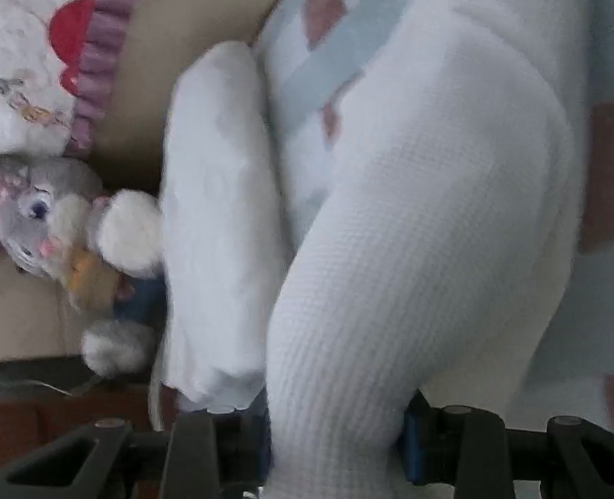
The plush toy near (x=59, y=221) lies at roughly 73.6 centimetres from the camera.
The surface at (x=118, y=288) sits 76.5 centimetres from the camera.
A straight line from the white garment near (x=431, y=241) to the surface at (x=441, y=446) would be 5.0 centimetres long.
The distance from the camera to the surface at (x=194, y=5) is 53.0 centimetres.
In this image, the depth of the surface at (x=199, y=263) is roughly 52.1 centimetres.
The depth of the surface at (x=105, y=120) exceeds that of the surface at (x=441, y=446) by 62.9 centimetres.
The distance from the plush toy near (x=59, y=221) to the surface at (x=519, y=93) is 74.6 centimetres.
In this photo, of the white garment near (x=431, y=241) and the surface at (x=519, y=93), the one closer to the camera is the white garment near (x=431, y=241).
